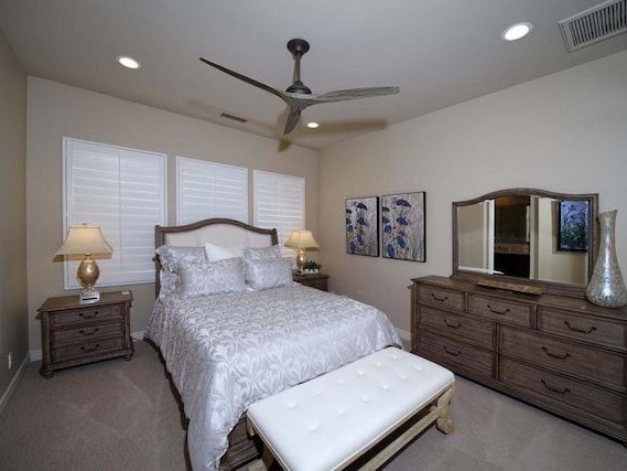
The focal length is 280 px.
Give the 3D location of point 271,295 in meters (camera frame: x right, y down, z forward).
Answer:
(-0.43, 0.62, 2.89)

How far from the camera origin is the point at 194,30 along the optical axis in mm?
2043

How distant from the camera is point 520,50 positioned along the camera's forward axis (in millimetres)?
2126

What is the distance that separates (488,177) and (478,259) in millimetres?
873

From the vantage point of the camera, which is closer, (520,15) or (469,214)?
(520,15)

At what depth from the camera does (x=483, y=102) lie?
286 cm

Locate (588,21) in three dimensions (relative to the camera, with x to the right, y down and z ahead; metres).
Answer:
(1.84, -1.43, 1.81)

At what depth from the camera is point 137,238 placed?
134 inches

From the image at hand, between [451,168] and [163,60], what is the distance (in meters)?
3.04

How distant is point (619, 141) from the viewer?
209 centimetres

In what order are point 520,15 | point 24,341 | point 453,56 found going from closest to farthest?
point 520,15 → point 453,56 → point 24,341

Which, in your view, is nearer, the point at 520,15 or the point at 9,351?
the point at 520,15

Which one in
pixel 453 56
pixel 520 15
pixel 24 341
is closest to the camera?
pixel 520 15

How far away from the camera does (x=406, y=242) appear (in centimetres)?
357

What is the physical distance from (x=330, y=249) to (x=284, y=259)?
142 cm

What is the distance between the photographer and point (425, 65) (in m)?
2.39

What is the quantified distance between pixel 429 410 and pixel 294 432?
4.48 ft

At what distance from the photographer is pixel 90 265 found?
2906 mm

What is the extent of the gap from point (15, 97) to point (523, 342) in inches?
189

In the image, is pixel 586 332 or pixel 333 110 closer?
pixel 586 332

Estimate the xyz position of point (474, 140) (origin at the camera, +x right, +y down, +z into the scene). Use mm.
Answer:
(1735, -1018, 2943)

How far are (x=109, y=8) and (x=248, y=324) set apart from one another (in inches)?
90.9

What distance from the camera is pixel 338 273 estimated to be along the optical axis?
15.0ft
